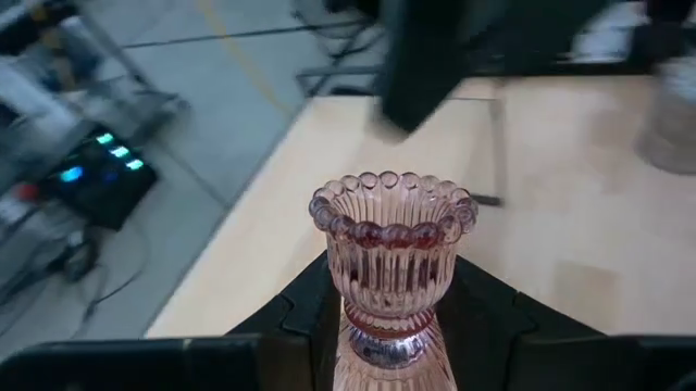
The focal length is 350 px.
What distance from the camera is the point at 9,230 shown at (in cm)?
200.7

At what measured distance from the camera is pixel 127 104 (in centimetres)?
286.9

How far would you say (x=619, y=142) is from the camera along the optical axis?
0.392 metres

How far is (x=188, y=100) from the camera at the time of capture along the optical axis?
2.795 meters

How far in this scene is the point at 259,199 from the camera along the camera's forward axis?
321mm

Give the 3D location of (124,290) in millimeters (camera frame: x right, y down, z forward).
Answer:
(-1132, 460, 1746)

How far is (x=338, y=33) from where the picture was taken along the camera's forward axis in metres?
2.458

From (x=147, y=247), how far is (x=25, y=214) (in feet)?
2.752

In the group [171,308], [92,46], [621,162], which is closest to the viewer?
[171,308]

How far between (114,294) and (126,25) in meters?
3.981

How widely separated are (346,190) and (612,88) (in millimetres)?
495

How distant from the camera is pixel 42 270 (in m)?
2.036

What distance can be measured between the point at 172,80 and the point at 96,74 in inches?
22.86

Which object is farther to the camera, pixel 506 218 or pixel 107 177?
pixel 107 177

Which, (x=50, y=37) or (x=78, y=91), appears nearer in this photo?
(x=50, y=37)

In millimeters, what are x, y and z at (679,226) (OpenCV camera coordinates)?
(304, 26, 322)

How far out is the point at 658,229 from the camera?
32.7cm
